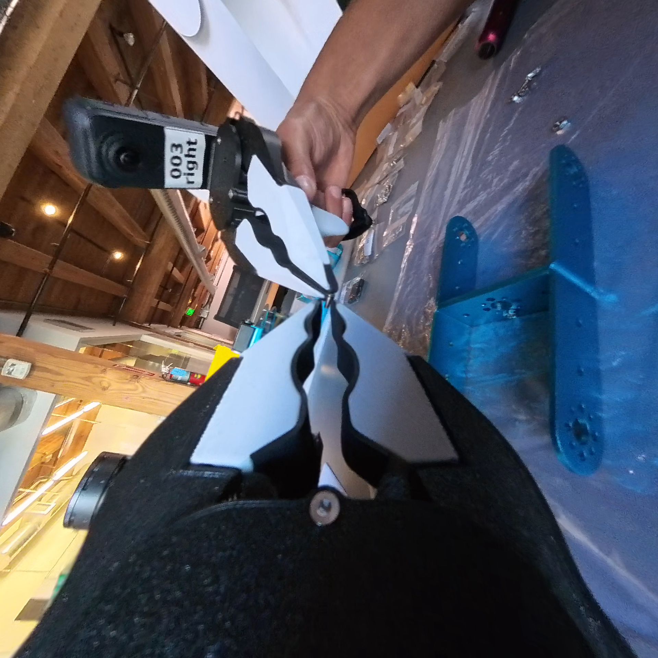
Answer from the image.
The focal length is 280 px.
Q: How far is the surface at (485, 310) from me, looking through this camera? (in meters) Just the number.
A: 0.132
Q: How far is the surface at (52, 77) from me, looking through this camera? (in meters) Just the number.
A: 2.177
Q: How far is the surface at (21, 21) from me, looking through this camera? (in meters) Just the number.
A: 1.971
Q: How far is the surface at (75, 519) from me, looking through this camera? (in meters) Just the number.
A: 0.208
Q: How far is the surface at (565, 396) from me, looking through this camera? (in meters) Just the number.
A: 0.084
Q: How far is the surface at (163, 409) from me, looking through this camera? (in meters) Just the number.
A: 2.295
